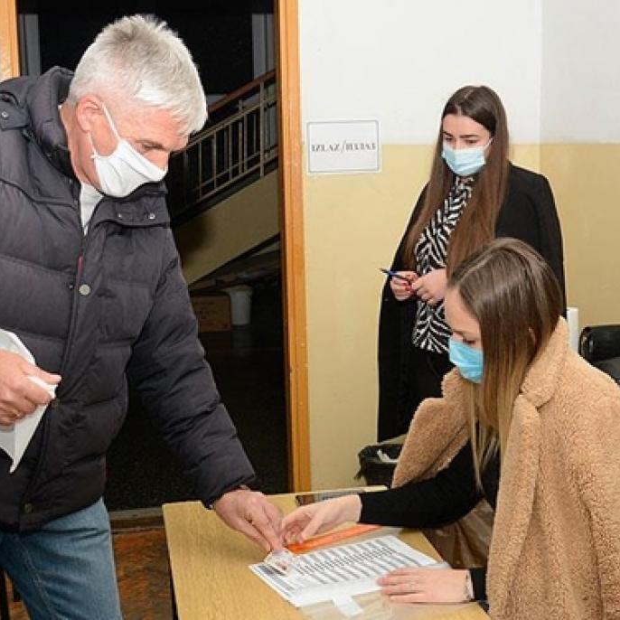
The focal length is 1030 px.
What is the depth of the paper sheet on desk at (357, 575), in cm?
176.2
